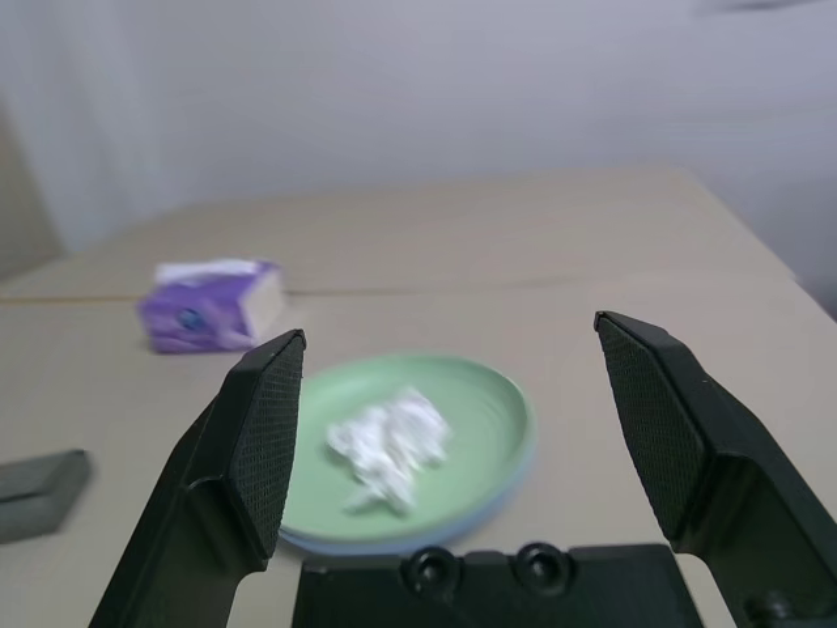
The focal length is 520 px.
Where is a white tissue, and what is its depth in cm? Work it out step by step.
Position in the image: (396, 437)
Edges: (369, 408), (414, 501)
Apparent size = √((414 - 369)² + (501 - 408)²) = 103 px
Actual size ≈ 6.9 cm
Depth = focal length × actual size / apparent size = 520 × 6.9 / 103 = 34.8 cm
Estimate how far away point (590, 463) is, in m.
0.353
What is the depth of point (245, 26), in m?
1.112
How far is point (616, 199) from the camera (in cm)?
88.8
